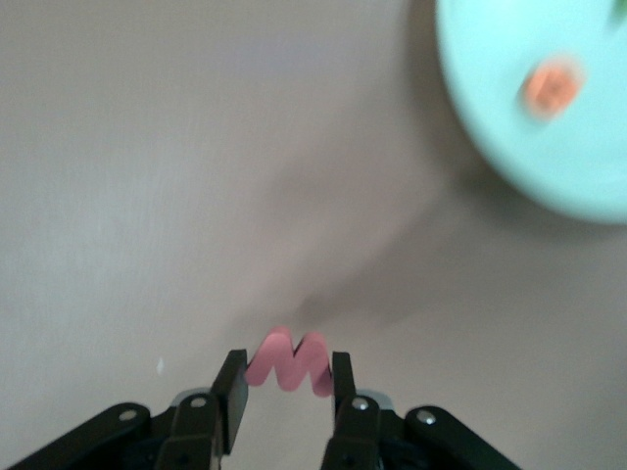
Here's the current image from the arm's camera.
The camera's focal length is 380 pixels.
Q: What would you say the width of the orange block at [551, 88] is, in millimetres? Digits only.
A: 32
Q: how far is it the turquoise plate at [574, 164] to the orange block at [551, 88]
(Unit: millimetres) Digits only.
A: 41
